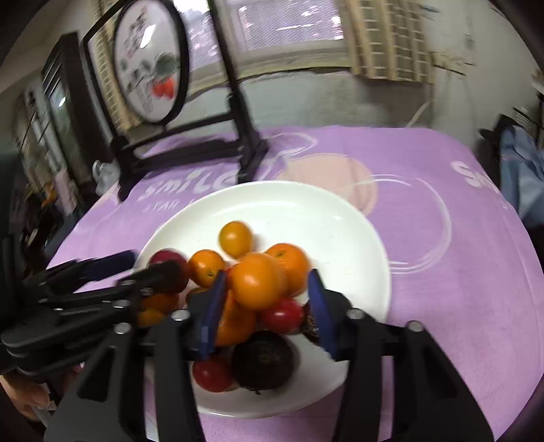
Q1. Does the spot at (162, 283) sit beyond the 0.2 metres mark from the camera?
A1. No

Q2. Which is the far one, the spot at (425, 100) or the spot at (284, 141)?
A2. spot at (425, 100)

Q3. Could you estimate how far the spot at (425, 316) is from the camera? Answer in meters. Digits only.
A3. 0.125

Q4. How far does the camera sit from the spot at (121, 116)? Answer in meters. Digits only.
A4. 0.754

